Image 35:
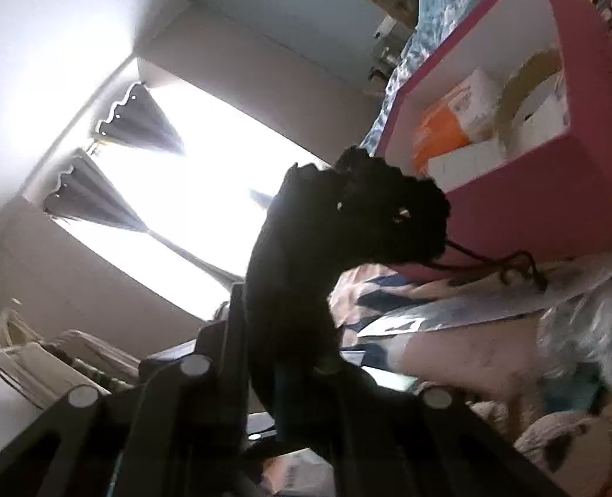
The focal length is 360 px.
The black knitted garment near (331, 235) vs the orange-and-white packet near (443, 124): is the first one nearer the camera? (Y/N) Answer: Y
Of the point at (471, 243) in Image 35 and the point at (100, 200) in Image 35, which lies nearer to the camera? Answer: Going with the point at (471, 243) in Image 35.
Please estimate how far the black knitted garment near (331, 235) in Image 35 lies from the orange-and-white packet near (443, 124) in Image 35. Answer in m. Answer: My estimate is 0.327m.
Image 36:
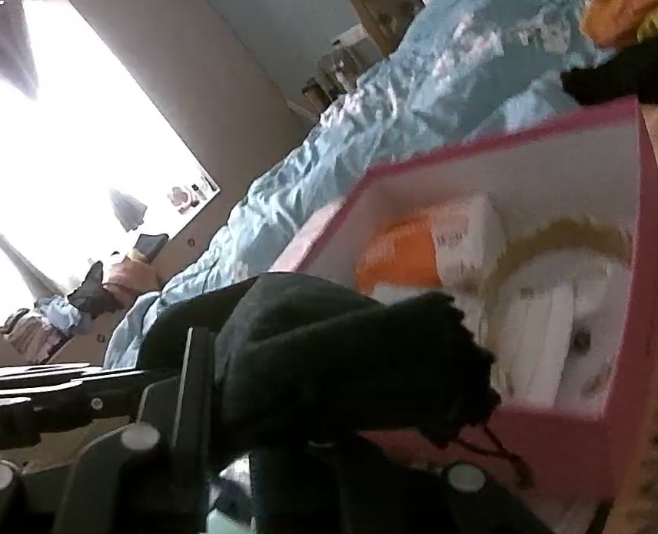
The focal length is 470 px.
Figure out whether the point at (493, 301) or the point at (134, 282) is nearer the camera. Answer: The point at (493, 301) is closer to the camera.
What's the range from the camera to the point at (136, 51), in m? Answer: 2.314m or so.
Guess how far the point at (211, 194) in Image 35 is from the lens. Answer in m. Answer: It's 2.647m away.
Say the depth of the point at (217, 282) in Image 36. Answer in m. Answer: It's about 1.109m away.
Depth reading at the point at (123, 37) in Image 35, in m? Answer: About 2.076m.
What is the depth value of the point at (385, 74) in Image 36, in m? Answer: Close to 1.736m.
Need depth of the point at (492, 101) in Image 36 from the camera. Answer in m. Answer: Close to 0.930m.
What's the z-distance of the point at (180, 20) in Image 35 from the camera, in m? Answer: The point at (180, 20) in Image 35 sits about 2.554m away.
